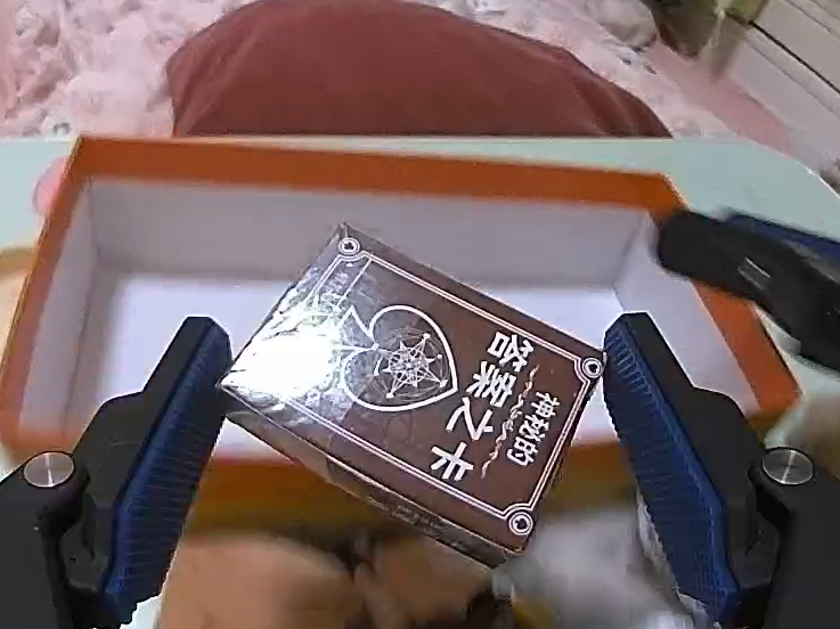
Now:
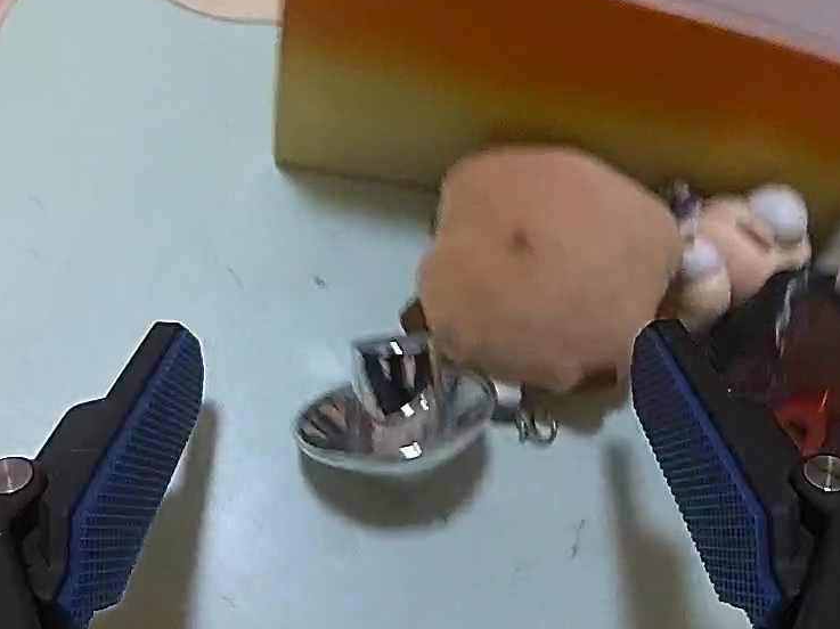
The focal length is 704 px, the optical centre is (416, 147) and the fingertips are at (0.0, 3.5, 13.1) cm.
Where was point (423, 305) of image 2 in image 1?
out of view
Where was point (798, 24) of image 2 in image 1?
[536, 277]
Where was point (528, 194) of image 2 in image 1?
[214, 588]
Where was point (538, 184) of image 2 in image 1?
[222, 579]
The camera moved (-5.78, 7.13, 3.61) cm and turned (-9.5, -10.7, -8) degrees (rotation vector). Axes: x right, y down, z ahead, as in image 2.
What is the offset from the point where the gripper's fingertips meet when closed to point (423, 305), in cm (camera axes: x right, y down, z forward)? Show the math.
Same point in image 1: out of view, so can't triangulate
Estimated depth ≈ 13.7 cm
Right of the camera = (x − centre x) × depth ÷ focal length = (423 − 416) × 13.7 ÷ 704 = 0.1 cm
Down from the camera = (y − centre y) × depth ÷ focal length = (305 − 147) × 13.7 ÷ 704 = 3.1 cm
From the fingertips = (right, down, depth) − fingertips = (0.1, 3.1, 13.7) − (0.0, 3.5, 13.1) = (0.1, -0.4, 0.6) cm
Between the fingers? maybe
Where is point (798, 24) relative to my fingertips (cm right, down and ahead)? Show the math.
Same point in image 1: (536, 277)
Lens distortion: too large to triangulate
Estimated depth ≈ 27.0 cm
Right of the camera ≈ 16.6 cm
Down from the camera ≈ -5.3 cm
From the fingertips = (right, down, depth) − fingertips = (16.6, -5.3, 27.0) − (0.0, 3.5, 13.1) = (16.6, -8.8, 13.9) cm
Between the fingers? no
